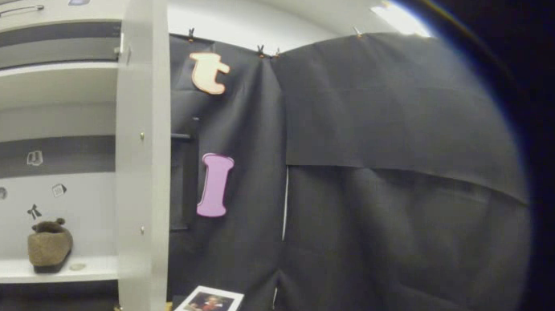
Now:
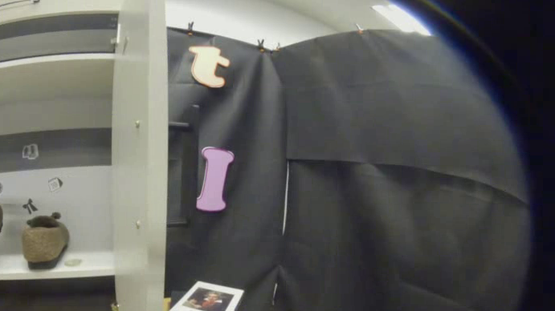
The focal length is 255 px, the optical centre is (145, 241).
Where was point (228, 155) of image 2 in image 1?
[228, 162]
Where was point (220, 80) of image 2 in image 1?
[220, 87]
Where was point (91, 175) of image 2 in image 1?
[95, 182]
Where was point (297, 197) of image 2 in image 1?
[297, 202]
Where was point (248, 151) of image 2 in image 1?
[248, 157]
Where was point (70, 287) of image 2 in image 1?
[74, 290]
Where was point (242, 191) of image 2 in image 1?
[242, 197]
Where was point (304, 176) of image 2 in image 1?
[303, 182]
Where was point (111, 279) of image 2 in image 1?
[114, 283]
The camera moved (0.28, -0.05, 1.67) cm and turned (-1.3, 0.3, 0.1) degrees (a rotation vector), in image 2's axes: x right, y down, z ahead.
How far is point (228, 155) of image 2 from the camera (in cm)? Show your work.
Match in image 1: (228, 162)
Lens distortion: too large to triangulate
Estimated depth ≈ 96.3 cm
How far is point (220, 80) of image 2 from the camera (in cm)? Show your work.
Match in image 1: (220, 87)
Lens distortion: too large to triangulate
Estimated depth ≈ 85.7 cm
